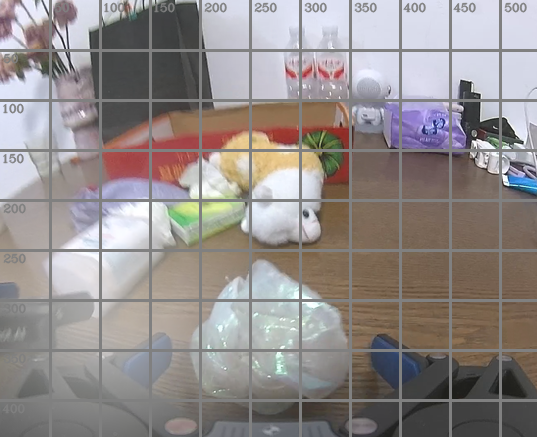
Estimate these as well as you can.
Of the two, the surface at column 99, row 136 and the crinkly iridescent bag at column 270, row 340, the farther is the surface at column 99, row 136.
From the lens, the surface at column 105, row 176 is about 0.500m away.
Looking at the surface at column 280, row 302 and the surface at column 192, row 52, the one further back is the surface at column 192, row 52.
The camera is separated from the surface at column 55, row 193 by 0.479m.
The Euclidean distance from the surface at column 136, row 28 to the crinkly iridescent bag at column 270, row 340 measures 0.662m.
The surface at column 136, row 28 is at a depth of 0.505m.
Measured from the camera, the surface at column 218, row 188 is 0.280m away.
